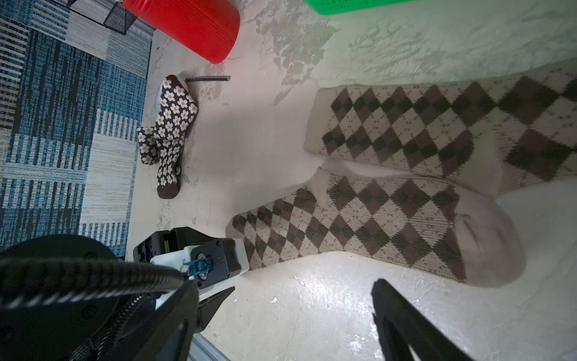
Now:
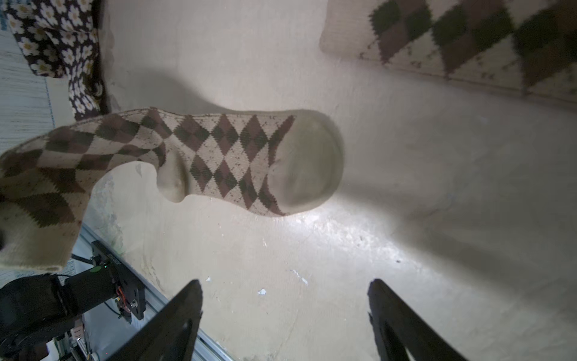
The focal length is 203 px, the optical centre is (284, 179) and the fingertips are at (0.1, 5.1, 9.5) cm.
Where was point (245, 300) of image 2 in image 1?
[262, 312]
